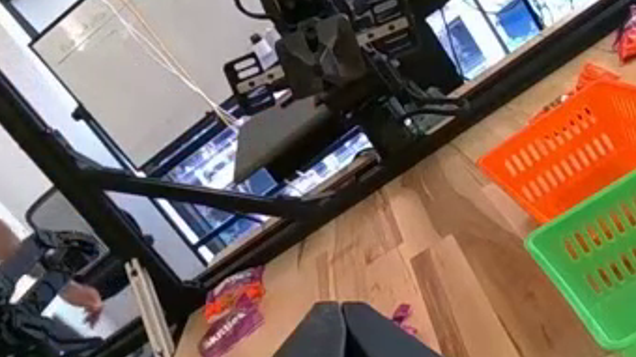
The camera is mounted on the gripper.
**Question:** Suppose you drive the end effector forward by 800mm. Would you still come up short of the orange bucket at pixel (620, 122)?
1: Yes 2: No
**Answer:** 2

